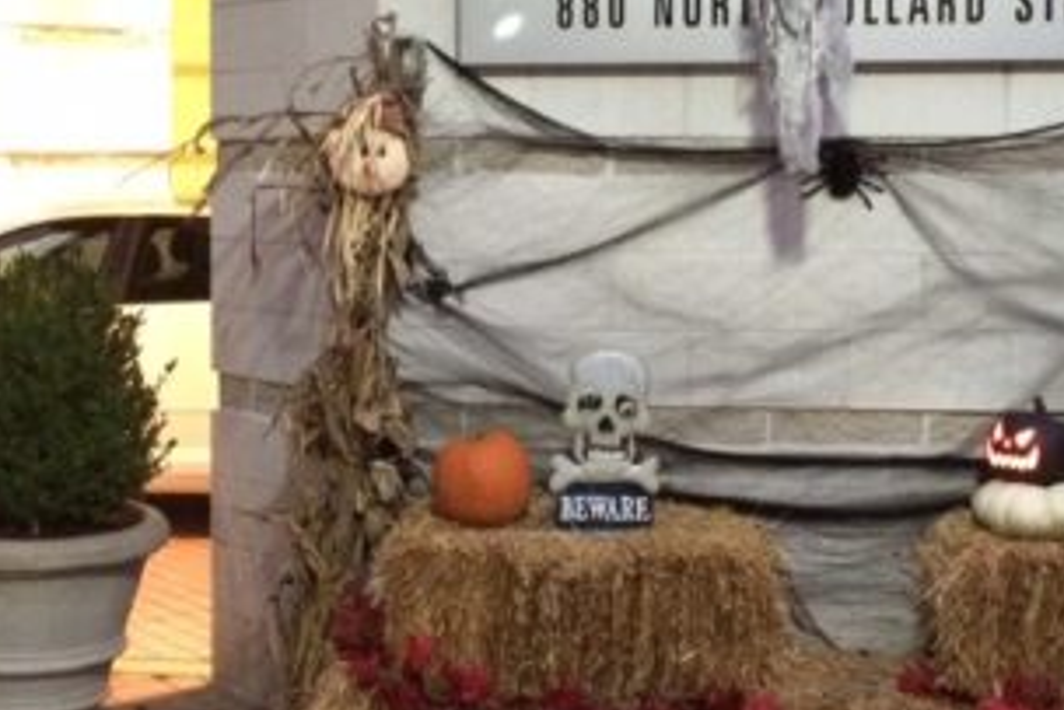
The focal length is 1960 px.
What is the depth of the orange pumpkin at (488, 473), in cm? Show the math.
Edges: (430, 478), (533, 478)
Physical span ≈ 29.3 cm
Span in pixels = 533 - 430 = 103 px
Depth = focal length × physical span / span in pixels = 1960 × 29.3 / 103 = 557.6 cm
